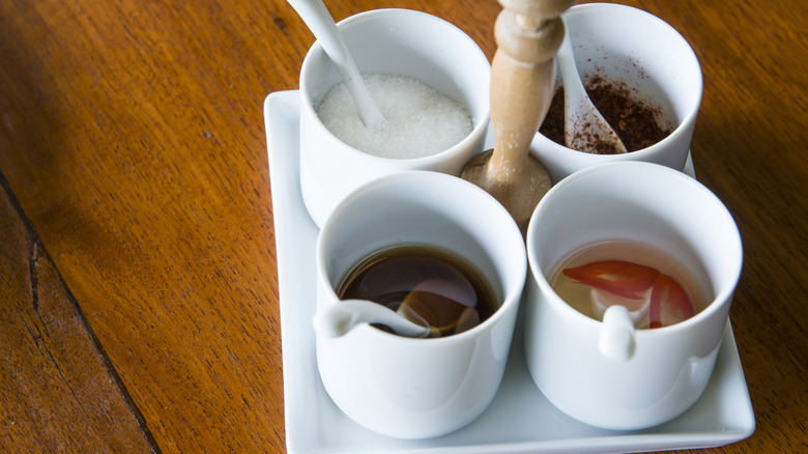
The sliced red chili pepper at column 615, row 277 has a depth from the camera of 44 cm.
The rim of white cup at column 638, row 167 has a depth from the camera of 42 cm.
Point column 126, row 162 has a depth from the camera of 50 cm.
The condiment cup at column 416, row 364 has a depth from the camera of 39 cm.
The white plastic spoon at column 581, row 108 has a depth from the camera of 45 cm.
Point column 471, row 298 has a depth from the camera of 44 cm.
